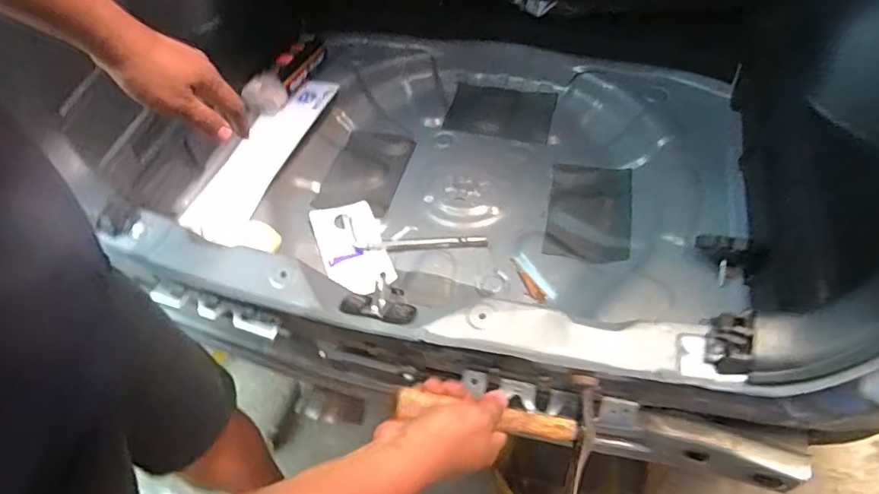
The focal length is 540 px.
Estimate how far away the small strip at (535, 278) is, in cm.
93.0
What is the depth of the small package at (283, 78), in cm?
115.2
